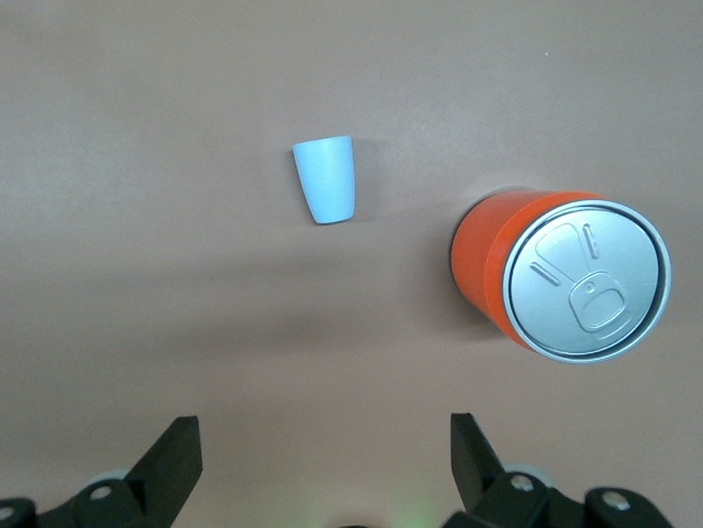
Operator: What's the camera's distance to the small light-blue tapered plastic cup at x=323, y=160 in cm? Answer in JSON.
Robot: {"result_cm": 52.7}
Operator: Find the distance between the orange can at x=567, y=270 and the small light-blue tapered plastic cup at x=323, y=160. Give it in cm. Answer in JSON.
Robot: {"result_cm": 30.3}
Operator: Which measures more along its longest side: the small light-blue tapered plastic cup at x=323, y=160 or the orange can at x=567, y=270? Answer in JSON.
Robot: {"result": "orange can"}
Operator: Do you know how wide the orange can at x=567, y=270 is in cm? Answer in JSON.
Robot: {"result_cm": 16.2}
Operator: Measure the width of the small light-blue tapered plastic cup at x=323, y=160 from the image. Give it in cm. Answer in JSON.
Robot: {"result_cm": 7.0}
